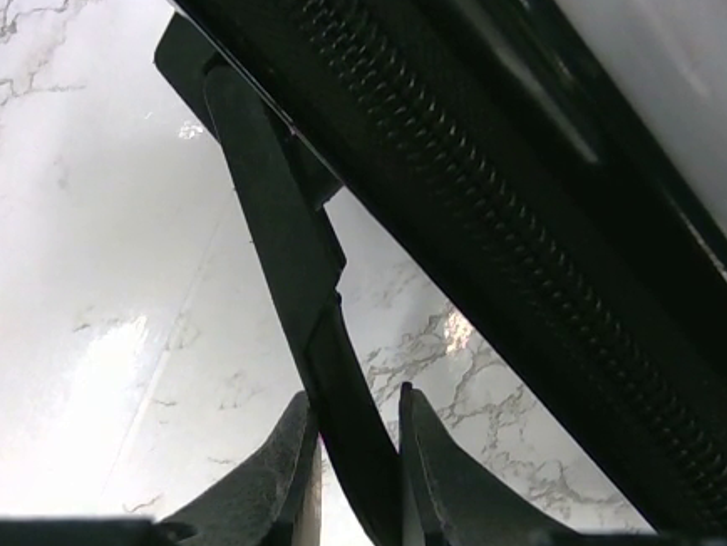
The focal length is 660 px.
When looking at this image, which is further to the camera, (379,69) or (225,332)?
(225,332)

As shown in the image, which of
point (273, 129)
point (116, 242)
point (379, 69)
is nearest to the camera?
point (379, 69)

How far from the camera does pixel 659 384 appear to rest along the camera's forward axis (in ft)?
0.274

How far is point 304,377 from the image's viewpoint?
0.125m

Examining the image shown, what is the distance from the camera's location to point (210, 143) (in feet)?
0.654

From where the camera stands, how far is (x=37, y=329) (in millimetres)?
206

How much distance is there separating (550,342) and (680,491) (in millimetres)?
28

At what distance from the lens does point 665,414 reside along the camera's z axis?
0.084 meters

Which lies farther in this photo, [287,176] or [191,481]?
[191,481]

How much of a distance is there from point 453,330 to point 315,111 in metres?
0.131

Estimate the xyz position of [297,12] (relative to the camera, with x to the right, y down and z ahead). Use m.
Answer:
(-0.008, -0.031, 0.079)

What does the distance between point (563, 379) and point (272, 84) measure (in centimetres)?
5.3

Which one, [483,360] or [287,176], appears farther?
[483,360]

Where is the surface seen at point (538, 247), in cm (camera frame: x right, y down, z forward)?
(2.2, -0.3, 8.1)

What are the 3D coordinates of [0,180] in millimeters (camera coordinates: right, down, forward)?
(-111, -28, 202)

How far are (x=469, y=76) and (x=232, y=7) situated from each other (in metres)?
0.030

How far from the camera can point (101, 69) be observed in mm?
198

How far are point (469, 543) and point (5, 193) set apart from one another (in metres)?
0.189

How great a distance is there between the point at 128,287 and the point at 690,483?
0.168 metres

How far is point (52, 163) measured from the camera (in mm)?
201

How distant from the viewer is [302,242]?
4.71 inches

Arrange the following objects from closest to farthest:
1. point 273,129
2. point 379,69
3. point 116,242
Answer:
point 379,69 < point 273,129 < point 116,242

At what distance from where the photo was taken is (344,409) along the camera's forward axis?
12.4cm
